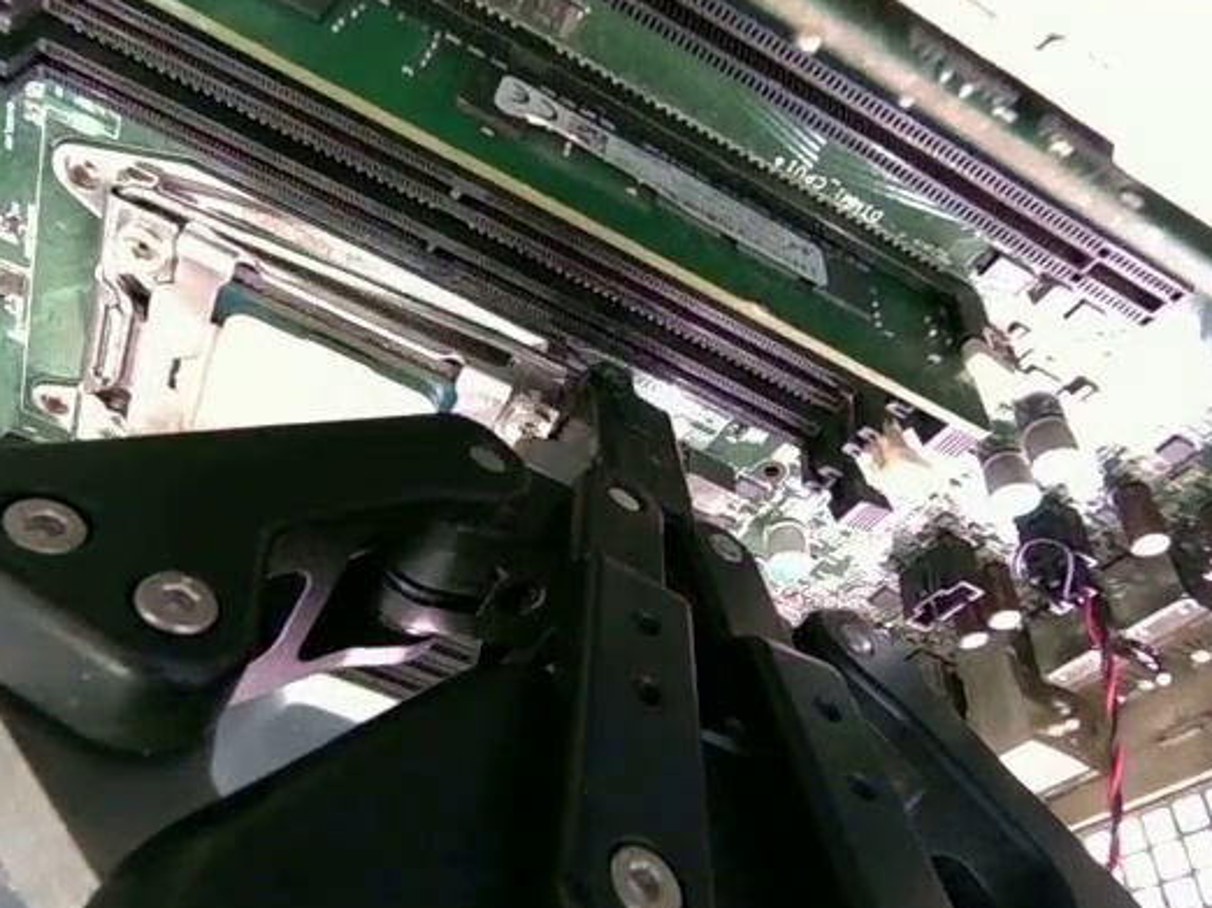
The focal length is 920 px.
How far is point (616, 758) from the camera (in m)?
0.074
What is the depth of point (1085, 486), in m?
0.164
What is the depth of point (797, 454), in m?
0.169
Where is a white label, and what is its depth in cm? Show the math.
Location: (713, 207)
Endpoints: (497, 89), (825, 269)
Span in the image = √((825 − 497)² + (269 − 89)²) = 374 px
Actual span ≈ 4.8 cm
Distance = focal length × actual span / span in the image = 920 × 4.8 / 374 = 11.8 cm
